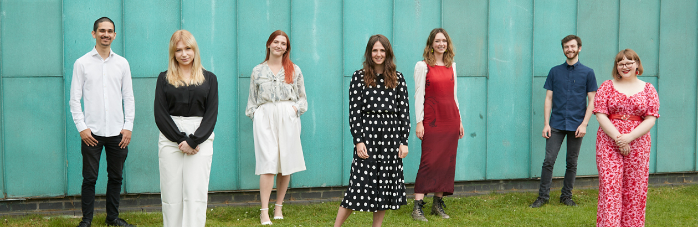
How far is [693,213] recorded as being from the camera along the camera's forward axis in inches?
226

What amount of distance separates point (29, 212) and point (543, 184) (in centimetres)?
563

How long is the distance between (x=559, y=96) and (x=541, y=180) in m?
0.98

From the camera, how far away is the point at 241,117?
244 inches

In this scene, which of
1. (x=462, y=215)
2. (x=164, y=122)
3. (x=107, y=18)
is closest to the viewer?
(x=164, y=122)

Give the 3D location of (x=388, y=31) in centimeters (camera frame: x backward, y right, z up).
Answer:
(-658, 47, 100)

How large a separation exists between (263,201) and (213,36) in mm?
1997

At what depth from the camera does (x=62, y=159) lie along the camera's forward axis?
5.78 m

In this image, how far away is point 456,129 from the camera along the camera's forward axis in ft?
18.0

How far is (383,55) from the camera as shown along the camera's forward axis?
4.14m

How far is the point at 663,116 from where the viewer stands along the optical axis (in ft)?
24.6

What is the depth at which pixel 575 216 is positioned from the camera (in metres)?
5.65

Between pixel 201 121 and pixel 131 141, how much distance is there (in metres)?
2.19

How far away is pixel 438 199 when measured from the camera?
5633mm

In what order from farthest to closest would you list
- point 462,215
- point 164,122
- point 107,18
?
point 462,215 > point 107,18 > point 164,122

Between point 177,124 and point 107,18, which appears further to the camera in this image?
point 107,18

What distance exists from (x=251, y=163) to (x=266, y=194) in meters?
0.99

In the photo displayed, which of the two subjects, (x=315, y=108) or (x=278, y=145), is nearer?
(x=278, y=145)

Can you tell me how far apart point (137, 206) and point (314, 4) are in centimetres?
304

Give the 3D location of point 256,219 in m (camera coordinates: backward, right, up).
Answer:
(-5.47, -0.94, -1.07)

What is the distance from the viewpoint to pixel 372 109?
13.6ft

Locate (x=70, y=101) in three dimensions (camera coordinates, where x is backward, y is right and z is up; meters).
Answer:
(-4.78, -2.45, 0.11)

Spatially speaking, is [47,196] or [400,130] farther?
[47,196]
